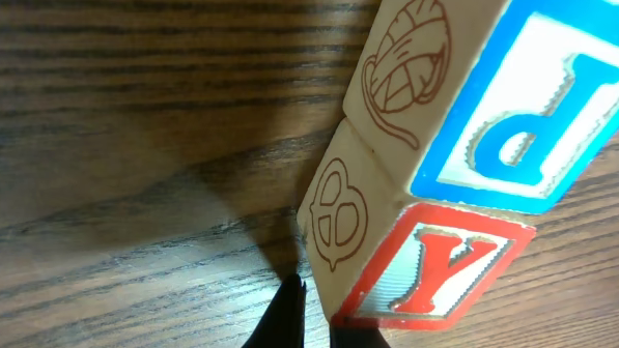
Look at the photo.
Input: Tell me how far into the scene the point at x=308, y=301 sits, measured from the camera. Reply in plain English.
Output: Roughly 106 millimetres.
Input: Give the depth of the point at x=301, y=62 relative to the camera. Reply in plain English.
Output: The point at x=301, y=62 sits about 64 millimetres away.
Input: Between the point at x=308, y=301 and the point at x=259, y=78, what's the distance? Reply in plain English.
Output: It's about 72 millimetres.
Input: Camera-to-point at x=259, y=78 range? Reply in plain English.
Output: 64 millimetres or so.
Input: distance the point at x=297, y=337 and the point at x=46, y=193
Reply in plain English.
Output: ~57 millimetres
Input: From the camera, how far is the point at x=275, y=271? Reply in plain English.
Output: About 94 millimetres from the camera.
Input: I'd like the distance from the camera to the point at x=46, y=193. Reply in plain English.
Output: Depth: 68 millimetres.
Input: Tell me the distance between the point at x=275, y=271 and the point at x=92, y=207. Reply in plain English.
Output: Close to 47 millimetres.
